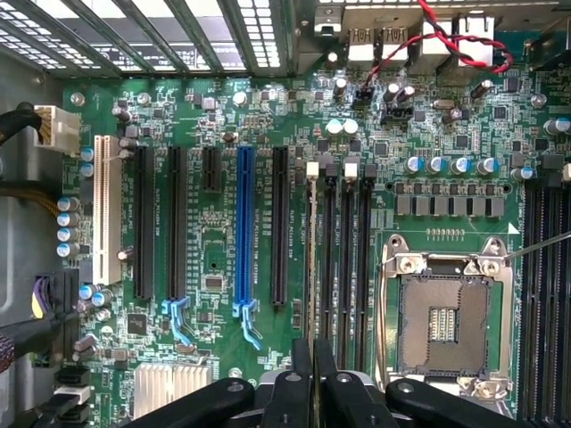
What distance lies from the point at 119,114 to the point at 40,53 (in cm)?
4.6

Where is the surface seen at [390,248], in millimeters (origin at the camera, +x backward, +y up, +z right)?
(-206, -18, 62)

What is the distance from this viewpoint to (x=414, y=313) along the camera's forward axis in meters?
0.205

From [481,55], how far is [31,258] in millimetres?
267

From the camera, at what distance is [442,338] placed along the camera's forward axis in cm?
20.4

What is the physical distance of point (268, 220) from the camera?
211 millimetres

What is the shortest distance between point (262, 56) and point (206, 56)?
3.1 cm

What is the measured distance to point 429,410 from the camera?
0.093 meters

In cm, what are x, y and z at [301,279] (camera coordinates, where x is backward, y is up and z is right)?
(-21.0, -3.7, 1.0)

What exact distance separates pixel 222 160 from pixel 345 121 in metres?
0.076

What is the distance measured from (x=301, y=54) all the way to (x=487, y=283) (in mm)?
174

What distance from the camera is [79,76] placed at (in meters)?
0.212

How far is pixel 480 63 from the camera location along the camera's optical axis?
0.107 metres

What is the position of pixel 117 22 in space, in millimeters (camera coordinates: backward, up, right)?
(-166, 94, -80)

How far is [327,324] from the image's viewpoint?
0.208 m

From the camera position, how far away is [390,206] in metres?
0.206

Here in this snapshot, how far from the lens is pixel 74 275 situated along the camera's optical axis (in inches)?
8.39

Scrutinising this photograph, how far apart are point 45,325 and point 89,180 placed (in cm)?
9.0
